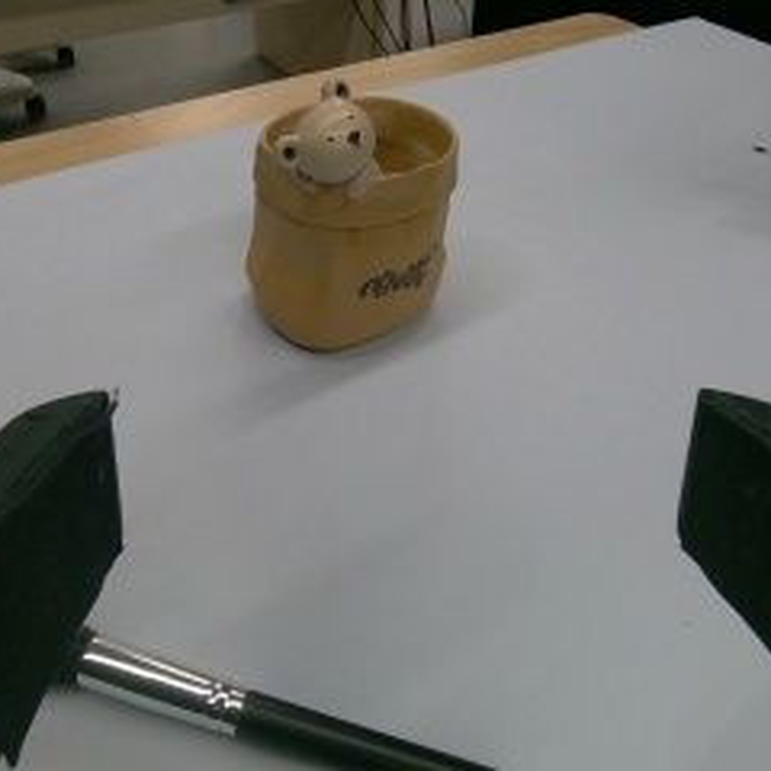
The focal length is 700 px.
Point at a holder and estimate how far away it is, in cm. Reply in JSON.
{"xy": [354, 242], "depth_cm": 25.7}
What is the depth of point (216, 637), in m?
0.206
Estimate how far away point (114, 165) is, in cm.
40.2
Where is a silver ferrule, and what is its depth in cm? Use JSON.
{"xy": [162, 682], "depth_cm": 19.0}
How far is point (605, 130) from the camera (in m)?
0.451
